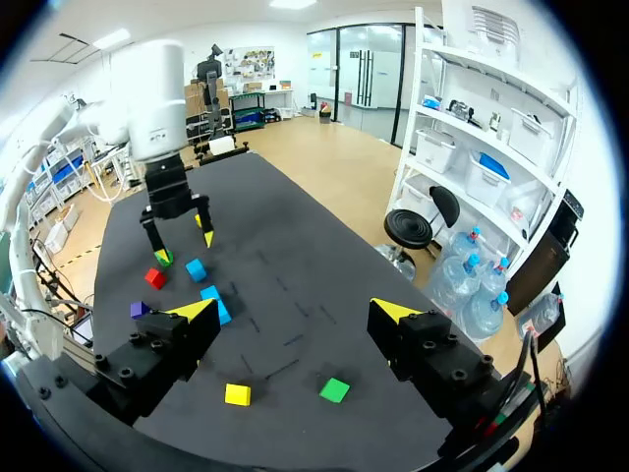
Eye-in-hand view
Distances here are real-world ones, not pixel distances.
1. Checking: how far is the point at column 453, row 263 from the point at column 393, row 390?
about 896 mm
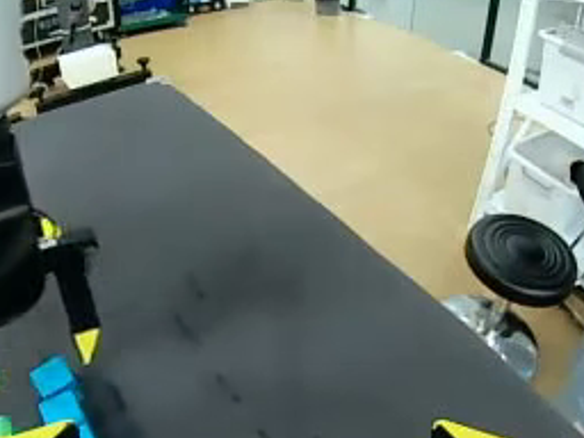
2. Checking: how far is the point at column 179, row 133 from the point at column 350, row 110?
about 1902 mm
